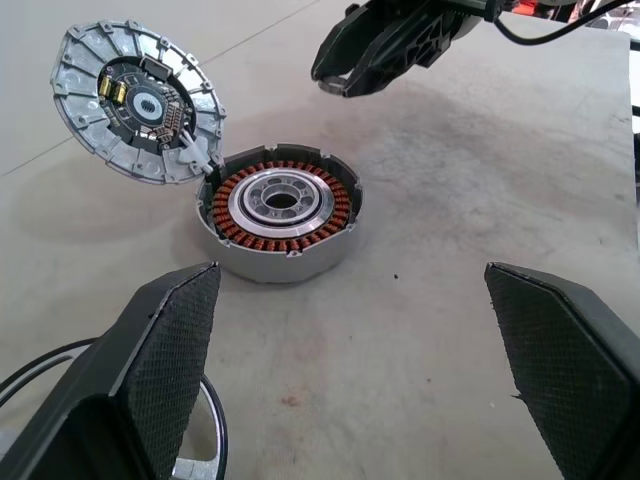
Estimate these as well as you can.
point (601, 47) camera depth: 46.1 centimeters
point (349, 293) camera distance: 20.8 centimeters
point (572, 106) camera range: 36.3 centimeters
